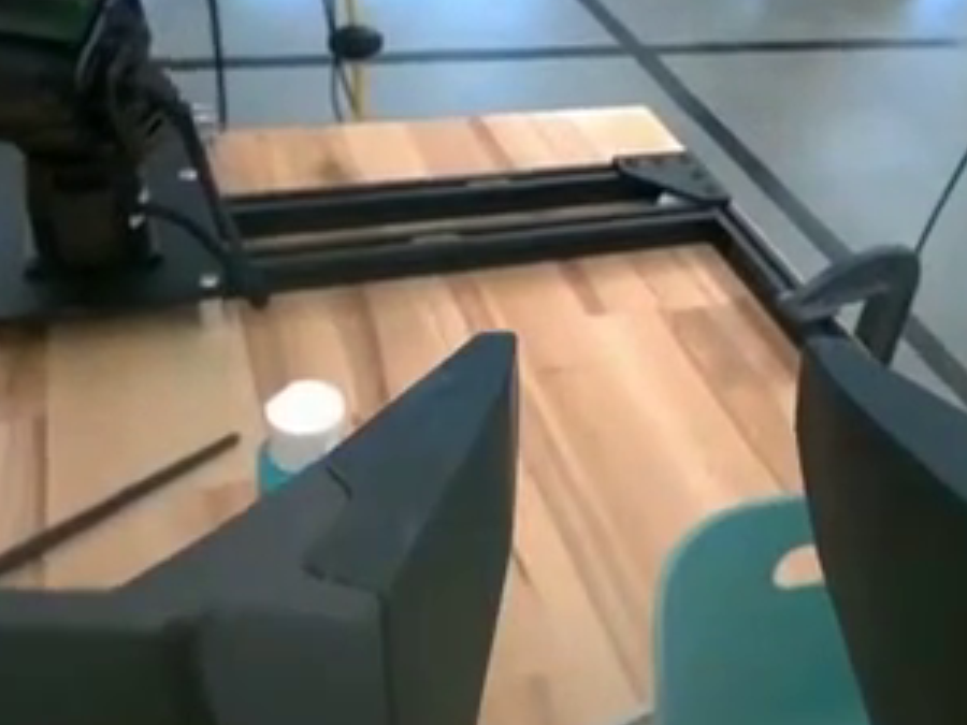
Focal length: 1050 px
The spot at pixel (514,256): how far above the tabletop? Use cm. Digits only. 0.0
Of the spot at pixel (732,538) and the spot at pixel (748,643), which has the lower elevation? spot at pixel (748,643)
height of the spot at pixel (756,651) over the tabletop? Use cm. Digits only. 5.3
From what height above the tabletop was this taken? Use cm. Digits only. 36.6
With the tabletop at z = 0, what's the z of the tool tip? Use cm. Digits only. 29.2
